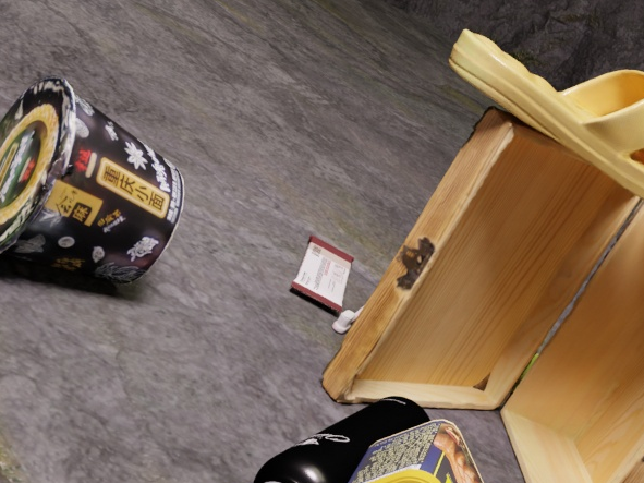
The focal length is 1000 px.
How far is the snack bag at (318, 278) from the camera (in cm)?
103.3
